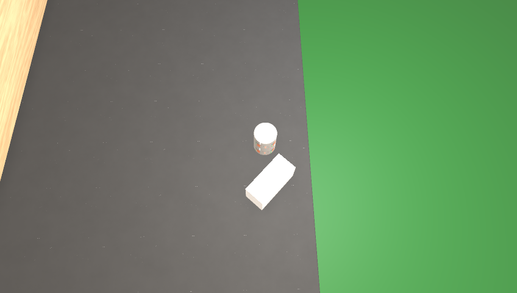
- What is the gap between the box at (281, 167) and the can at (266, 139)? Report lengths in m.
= 0.039
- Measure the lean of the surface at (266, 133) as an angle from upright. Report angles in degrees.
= 90
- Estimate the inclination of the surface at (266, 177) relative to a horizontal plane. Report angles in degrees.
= 0
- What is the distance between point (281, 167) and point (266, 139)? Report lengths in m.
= 0.100
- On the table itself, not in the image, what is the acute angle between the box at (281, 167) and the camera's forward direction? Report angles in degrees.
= 40
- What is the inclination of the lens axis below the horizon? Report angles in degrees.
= 68
